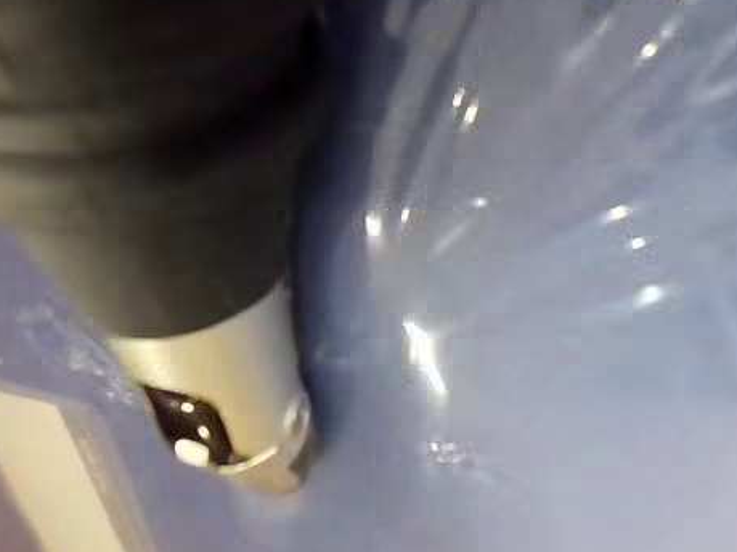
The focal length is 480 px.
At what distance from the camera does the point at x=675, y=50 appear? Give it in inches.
4.5
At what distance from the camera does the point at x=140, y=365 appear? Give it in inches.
5.8
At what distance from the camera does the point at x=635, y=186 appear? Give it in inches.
5.0
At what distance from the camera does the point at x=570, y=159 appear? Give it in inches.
5.1
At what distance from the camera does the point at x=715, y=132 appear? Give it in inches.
4.6
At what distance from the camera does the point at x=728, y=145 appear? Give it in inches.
4.6
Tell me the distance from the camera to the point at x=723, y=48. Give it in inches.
4.3
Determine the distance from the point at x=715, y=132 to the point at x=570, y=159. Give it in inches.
1.3
